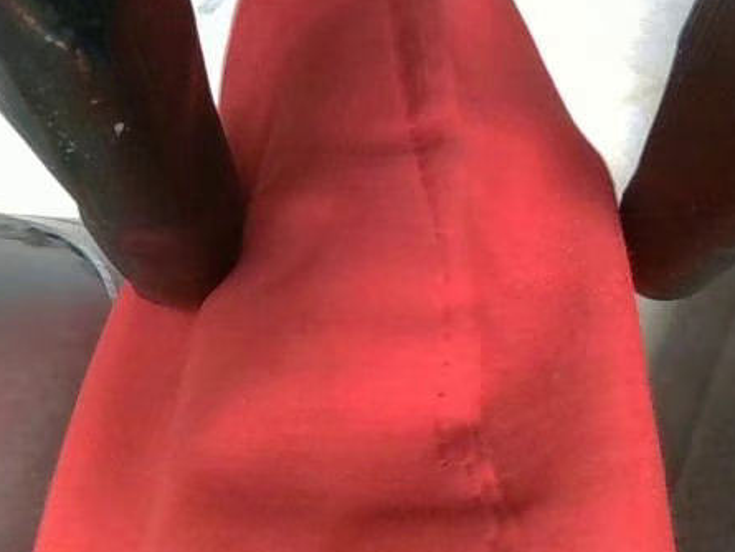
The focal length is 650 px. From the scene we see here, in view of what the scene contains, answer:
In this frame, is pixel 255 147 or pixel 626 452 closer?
pixel 626 452

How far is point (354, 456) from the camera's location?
6.7 cm

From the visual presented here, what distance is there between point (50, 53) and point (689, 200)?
6.6 centimetres

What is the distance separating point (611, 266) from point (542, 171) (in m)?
0.01

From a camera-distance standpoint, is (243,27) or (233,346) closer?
(233,346)

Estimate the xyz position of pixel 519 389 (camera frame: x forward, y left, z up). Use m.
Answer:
(0.071, -0.017, -0.012)

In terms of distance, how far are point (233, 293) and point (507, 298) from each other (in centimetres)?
3.3

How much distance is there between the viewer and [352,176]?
81mm

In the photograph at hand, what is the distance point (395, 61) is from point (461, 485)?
0.06 metres

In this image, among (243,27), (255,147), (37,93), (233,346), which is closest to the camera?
(37,93)

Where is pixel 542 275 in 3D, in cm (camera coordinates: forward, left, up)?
(7.9, -2.1, 0.0)

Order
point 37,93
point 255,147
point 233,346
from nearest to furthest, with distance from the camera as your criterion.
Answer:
point 37,93 → point 233,346 → point 255,147

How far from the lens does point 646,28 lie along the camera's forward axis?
2.251 feet

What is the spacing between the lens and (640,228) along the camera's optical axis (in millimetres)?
83

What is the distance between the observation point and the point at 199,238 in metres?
0.07

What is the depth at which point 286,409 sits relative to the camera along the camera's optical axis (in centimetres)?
6.9

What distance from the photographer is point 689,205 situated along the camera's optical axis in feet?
0.24

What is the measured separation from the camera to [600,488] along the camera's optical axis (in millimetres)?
67

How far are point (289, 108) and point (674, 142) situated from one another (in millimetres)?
53

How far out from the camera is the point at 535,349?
73 mm

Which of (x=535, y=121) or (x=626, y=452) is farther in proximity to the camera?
(x=535, y=121)

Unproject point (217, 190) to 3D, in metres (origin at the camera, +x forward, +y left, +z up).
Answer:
(0.072, 0.017, 0.009)
